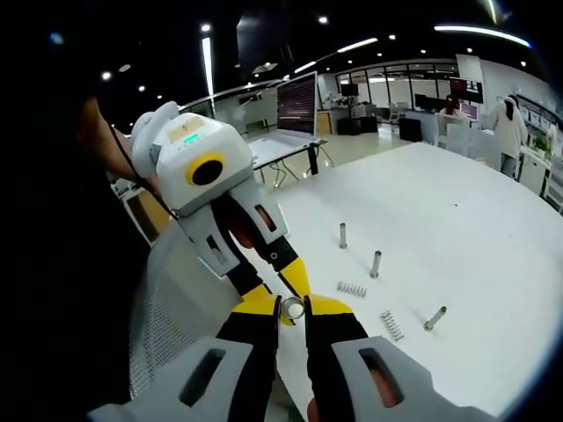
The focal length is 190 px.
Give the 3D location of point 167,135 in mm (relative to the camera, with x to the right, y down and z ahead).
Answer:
(-77, -50, 92)

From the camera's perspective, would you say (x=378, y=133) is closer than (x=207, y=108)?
Yes

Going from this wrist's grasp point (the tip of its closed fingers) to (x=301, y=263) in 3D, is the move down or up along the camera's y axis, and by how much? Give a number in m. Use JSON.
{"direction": "up", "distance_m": 0.023}

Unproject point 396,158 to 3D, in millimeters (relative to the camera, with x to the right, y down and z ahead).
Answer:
(498, -260, 733)

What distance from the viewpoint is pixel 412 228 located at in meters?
0.367

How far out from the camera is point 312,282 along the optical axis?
0.318 m

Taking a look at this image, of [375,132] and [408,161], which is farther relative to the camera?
[375,132]

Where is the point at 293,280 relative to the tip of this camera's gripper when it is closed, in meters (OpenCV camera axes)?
(0.000, -0.009, 0.016)

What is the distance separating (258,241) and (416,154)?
956mm

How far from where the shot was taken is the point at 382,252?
33.4 centimetres

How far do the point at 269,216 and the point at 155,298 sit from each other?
0.648ft

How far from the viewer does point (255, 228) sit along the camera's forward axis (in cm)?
15.3

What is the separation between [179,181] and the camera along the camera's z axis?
0.099 metres

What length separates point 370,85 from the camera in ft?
14.329

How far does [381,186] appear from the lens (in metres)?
0.546

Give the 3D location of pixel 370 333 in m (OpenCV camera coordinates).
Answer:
(0.119, 0.173, 0.212)

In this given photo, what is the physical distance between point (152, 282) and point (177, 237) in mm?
106

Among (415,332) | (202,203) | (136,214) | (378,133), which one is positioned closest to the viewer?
(202,203)

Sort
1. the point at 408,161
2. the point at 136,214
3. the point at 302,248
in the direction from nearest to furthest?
the point at 302,248 < the point at 408,161 < the point at 136,214

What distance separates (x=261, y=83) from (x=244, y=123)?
1.507 meters

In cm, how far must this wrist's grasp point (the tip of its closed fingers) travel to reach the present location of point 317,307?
3.9

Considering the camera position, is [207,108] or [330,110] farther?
[207,108]

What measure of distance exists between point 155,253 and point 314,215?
1.260 ft

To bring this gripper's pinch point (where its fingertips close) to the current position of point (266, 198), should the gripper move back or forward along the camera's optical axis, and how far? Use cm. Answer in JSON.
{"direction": "forward", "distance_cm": 3.3}

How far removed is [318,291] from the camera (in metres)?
0.300

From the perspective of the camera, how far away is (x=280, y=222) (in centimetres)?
15.4

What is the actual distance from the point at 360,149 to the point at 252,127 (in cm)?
367.0
